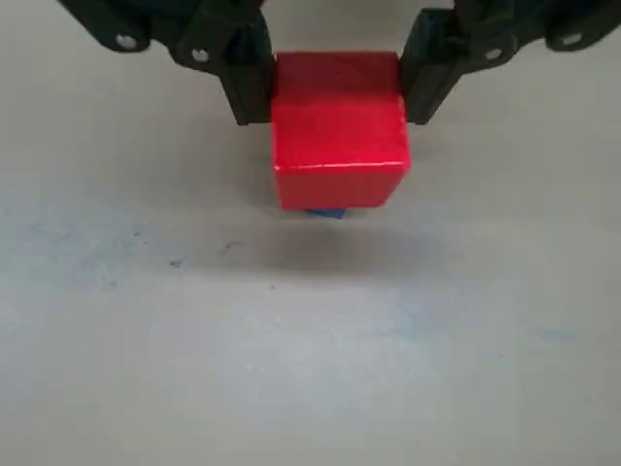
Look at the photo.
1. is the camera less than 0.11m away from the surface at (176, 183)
Nope.
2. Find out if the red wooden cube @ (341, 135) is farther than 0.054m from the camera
Yep.
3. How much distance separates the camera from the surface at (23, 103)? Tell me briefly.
The depth of the surface at (23, 103) is 0.253m.
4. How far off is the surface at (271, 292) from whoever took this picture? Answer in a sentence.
By my estimate, the surface at (271, 292) is 0.226m from the camera.
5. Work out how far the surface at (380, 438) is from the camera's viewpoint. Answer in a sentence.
Looking through the camera, the surface at (380, 438) is about 0.210m away.
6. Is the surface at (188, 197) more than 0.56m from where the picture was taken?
Nope.
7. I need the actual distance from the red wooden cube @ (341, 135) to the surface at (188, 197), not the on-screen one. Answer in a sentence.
The actual distance between the red wooden cube @ (341, 135) and the surface at (188, 197) is close to 0.147m.
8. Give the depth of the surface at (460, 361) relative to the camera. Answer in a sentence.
The distance between the lens and the surface at (460, 361) is 0.218m.
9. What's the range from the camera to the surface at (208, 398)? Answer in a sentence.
The camera's distance to the surface at (208, 398) comes out to 0.215m.
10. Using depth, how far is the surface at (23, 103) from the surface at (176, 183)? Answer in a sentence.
The actual distance between the surface at (23, 103) and the surface at (176, 183) is close to 0.123m.
